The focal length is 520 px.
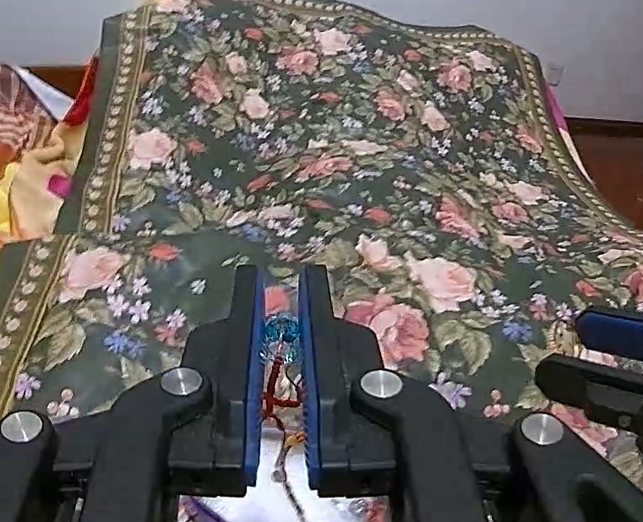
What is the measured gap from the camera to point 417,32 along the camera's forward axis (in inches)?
32.49

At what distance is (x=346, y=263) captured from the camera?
14.61 inches

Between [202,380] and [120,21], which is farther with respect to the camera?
[120,21]

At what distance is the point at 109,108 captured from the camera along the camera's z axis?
1.857 feet

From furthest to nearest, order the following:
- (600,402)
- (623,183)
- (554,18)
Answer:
(623,183)
(554,18)
(600,402)

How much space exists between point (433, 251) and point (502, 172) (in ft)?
1.208

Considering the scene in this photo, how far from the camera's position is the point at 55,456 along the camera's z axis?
0.226 feet

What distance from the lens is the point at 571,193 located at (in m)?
0.710

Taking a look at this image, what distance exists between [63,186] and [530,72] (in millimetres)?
784

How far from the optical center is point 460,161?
699mm

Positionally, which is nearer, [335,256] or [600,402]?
[600,402]

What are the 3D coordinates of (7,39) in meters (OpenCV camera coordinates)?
(-0.989, -0.652, 1.299)

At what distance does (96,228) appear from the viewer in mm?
479

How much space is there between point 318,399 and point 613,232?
0.654 meters

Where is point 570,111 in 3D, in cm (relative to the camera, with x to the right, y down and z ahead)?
(102.9, -55.9, 188.4)

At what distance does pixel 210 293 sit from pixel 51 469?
0.284 meters

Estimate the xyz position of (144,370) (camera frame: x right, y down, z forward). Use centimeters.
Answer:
(-10.8, 7.1, 30.6)

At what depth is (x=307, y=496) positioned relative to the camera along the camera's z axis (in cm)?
24.9

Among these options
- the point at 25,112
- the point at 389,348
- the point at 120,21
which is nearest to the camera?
the point at 389,348

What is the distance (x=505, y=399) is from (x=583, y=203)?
476 mm

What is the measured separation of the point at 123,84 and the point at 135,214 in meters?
0.203

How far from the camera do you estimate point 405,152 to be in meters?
0.613

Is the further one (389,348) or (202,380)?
(389,348)
